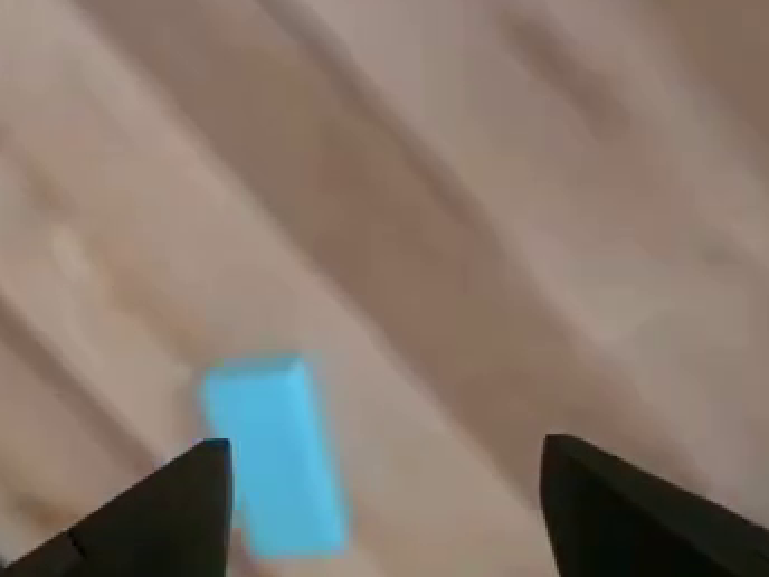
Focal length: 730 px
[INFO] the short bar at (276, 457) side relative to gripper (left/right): Left
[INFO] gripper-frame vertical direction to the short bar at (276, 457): Down
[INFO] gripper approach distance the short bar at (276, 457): 0.098 metres
